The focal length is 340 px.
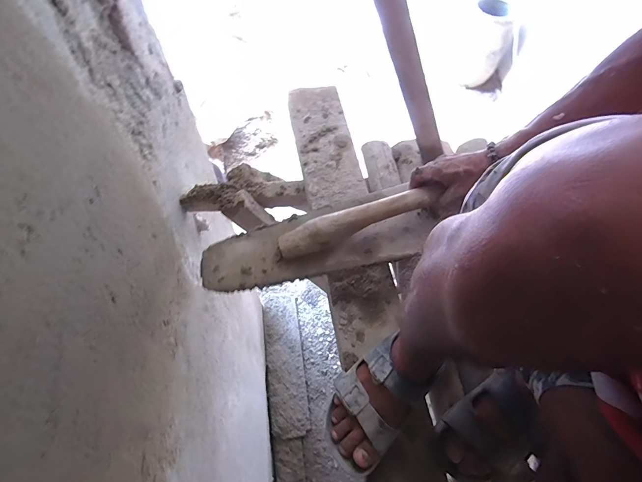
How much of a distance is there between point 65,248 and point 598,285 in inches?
15.24

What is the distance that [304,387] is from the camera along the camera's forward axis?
2.470 m

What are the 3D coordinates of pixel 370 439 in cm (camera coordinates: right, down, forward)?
(6.7, 26.9, 46.2)

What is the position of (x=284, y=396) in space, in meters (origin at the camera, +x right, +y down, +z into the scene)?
(-0.254, 1.087, 2.377)

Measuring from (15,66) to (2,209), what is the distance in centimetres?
12.0

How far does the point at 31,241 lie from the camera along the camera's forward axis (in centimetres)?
27.4

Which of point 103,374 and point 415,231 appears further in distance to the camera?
point 415,231

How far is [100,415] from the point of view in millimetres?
341

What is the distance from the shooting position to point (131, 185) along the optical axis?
46.5 centimetres

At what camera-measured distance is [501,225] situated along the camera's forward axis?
0.142 metres

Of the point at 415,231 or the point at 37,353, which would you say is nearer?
the point at 37,353

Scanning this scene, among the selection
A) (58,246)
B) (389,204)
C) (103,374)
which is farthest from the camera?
(389,204)

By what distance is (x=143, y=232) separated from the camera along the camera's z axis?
495mm

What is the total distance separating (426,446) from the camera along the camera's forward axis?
1.649 feet

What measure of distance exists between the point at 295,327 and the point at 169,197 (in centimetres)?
210.0

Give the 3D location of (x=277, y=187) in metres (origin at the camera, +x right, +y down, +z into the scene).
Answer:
(-0.092, -0.115, 0.724)

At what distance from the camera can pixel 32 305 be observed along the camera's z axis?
0.872 ft

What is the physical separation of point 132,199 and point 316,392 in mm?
2358

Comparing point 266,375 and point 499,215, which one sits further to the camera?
point 266,375

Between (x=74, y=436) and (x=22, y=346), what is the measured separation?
110 millimetres

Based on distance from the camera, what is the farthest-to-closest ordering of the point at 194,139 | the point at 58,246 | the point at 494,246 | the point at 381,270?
the point at 194,139 → the point at 381,270 → the point at 58,246 → the point at 494,246

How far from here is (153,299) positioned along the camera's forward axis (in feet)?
1.669

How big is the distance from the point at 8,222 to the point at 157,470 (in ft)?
1.322
